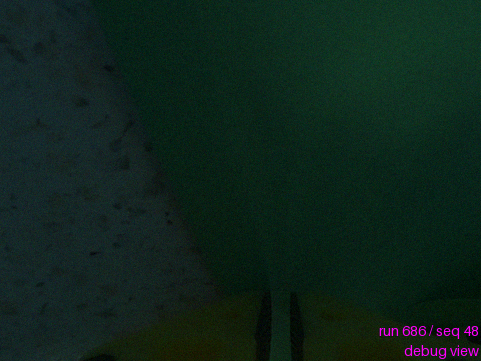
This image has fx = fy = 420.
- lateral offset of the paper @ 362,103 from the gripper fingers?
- Right by 1.5 centimeters
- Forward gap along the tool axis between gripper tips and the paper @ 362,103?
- 0.9 centimeters
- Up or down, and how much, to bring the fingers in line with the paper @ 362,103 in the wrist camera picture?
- Up by 4.5 centimeters
